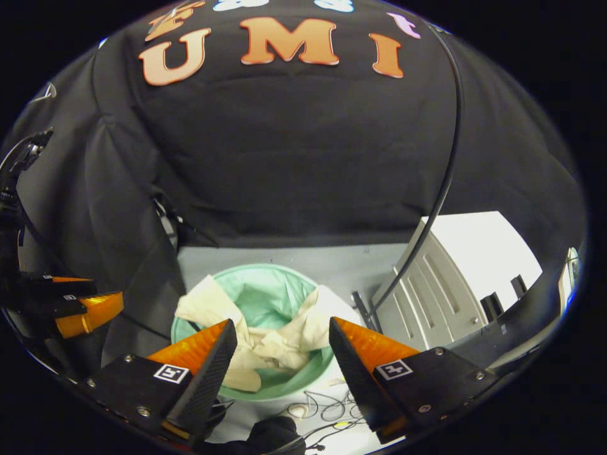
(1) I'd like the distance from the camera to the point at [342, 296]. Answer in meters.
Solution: 0.957 metres
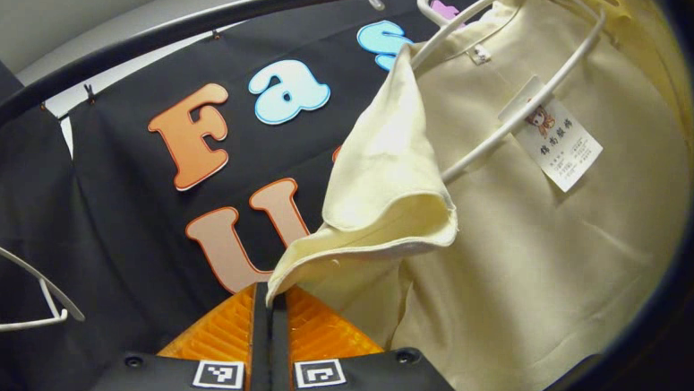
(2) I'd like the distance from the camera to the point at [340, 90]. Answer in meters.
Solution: 0.810 metres
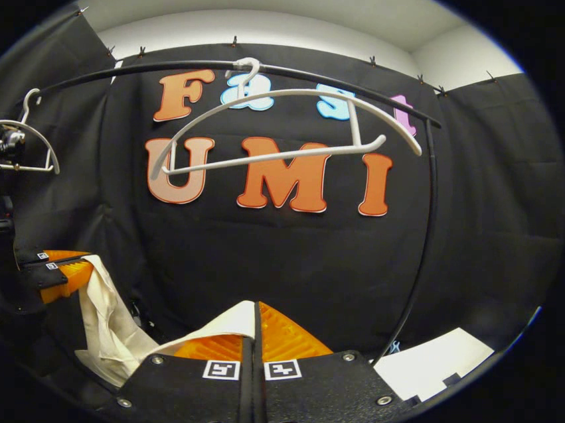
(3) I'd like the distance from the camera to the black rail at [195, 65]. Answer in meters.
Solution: 0.247 metres
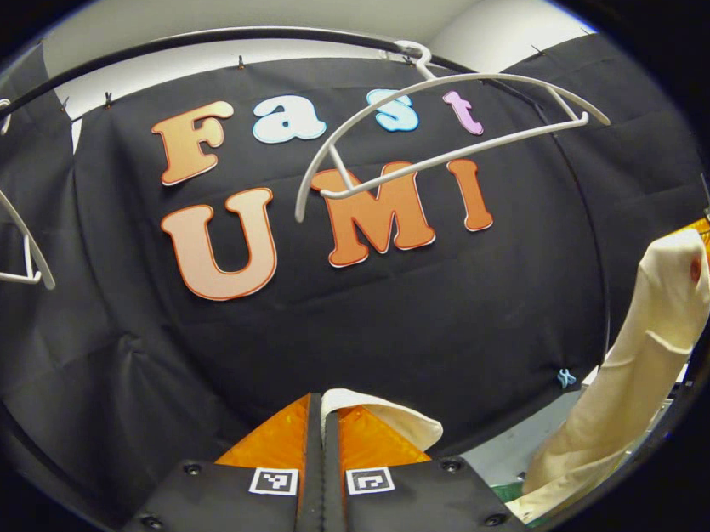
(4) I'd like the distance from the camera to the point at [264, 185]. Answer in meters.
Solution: 0.730 metres
